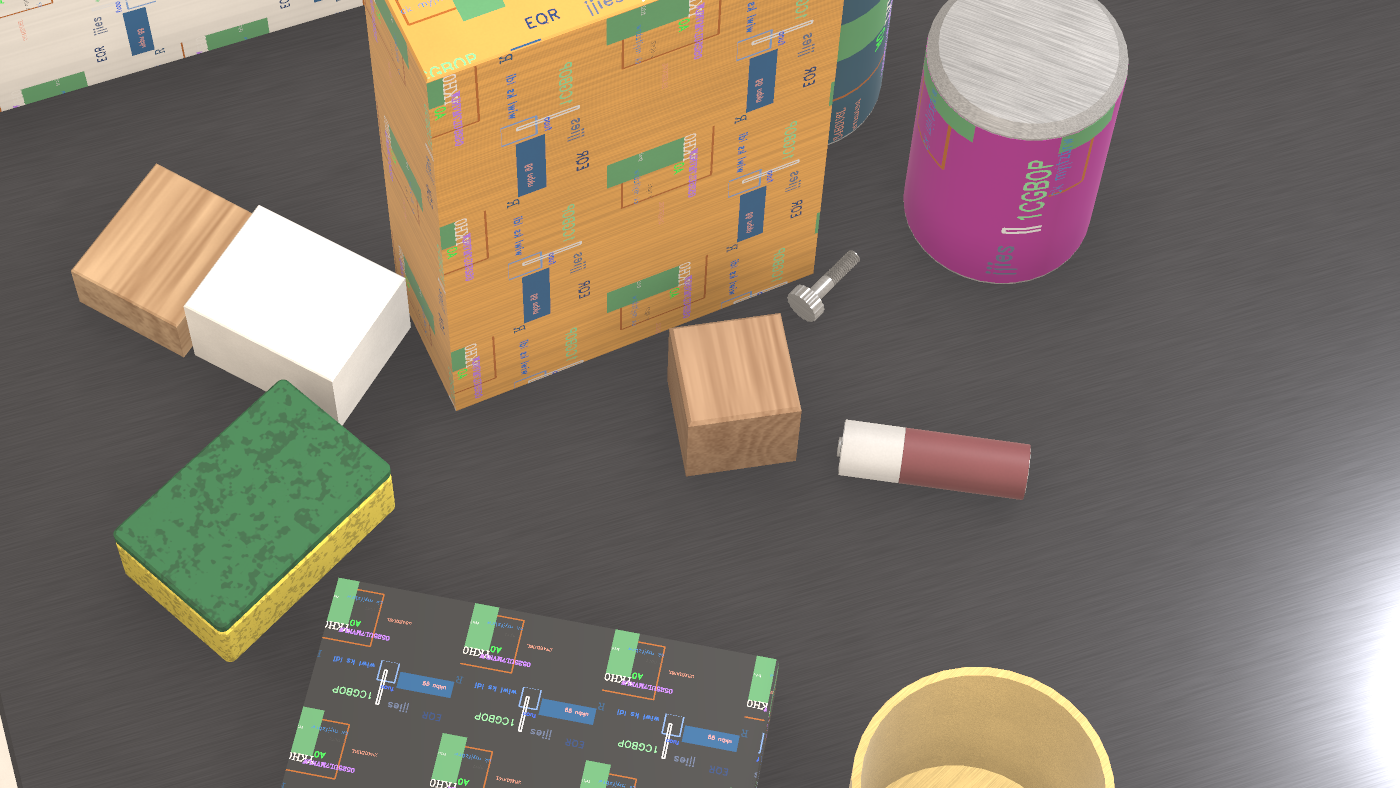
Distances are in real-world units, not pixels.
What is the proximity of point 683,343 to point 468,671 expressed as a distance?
0.149m

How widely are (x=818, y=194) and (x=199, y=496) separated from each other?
0.254m

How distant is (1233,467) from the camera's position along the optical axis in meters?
1.177

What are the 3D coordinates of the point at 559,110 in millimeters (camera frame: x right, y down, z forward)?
(-47, -94, 1035)

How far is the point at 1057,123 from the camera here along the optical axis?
3.669 feet

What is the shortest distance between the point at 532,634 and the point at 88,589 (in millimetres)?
170

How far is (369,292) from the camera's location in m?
1.160

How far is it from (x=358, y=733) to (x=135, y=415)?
6.79 inches

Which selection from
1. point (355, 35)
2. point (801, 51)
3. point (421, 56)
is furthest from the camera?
point (355, 35)

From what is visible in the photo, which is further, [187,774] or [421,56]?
[187,774]

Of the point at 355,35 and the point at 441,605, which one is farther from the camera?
the point at 355,35

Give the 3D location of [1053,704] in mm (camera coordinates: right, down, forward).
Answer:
(118, 104, 1040)

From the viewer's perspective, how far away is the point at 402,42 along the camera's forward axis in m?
1.000

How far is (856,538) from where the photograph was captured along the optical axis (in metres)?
1.158

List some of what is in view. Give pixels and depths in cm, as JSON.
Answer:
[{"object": "battery", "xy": [934, 459], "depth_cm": 115.3}, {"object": "can", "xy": [1012, 133], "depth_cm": 111.9}]

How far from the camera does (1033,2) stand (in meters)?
1.143

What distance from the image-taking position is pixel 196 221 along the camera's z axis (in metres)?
1.189

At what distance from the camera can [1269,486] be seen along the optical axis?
1173 millimetres
